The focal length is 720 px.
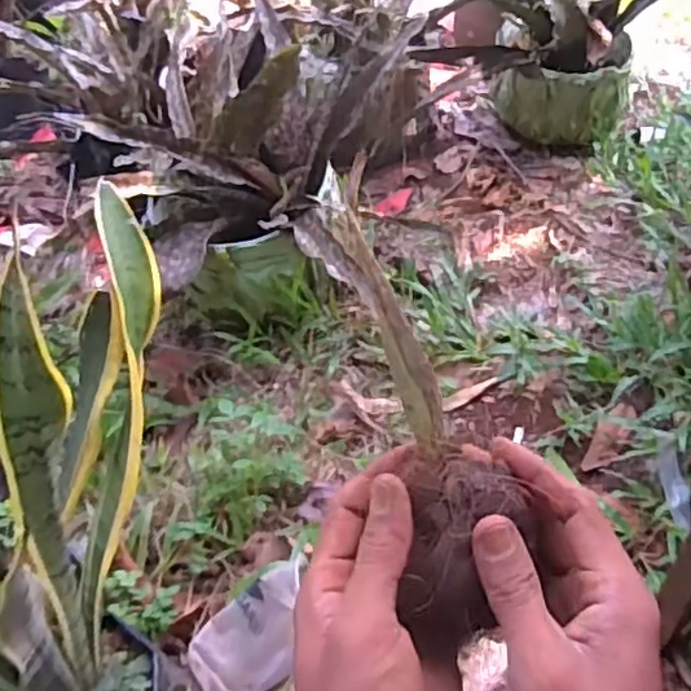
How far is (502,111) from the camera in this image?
1.546 m

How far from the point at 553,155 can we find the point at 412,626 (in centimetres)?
141.6

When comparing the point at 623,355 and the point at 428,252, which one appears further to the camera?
the point at 428,252

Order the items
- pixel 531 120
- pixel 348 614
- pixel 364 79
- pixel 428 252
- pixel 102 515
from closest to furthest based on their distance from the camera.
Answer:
pixel 348 614
pixel 102 515
pixel 364 79
pixel 428 252
pixel 531 120

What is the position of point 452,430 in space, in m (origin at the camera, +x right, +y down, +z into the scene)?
(0.167, 0.113, 1.098)

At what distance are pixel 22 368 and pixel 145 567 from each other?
0.506m

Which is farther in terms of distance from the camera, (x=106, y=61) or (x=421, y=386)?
(x=106, y=61)

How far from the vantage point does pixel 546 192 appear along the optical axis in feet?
4.800

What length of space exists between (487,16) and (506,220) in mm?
773

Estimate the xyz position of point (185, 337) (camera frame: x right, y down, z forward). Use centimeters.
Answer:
(-25.4, -3.1, 125.9)

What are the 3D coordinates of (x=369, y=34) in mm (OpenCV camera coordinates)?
(48, -598, 1291)

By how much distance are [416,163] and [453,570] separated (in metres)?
1.289

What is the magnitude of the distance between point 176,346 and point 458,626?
100.9 centimetres

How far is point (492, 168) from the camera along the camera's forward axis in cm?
150.1

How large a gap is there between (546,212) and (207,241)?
2.331 feet

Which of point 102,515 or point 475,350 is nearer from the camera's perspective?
point 102,515

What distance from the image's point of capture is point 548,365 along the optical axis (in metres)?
1.129

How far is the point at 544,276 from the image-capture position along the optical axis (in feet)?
4.167

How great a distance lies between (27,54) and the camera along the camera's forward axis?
1683mm

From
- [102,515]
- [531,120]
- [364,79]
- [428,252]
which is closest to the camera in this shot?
[102,515]

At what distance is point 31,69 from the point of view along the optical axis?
1.662 metres

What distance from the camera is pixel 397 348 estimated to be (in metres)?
0.313

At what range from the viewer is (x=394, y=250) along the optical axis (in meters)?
1.315
